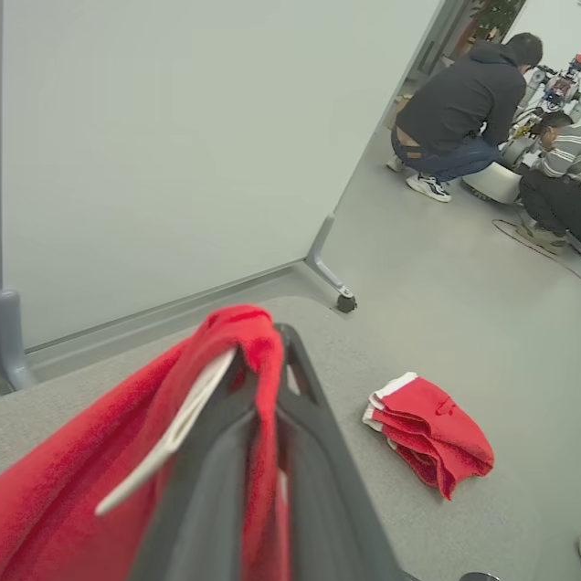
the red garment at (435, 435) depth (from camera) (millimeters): 540
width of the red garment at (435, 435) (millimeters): 141
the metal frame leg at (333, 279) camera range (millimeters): 1461
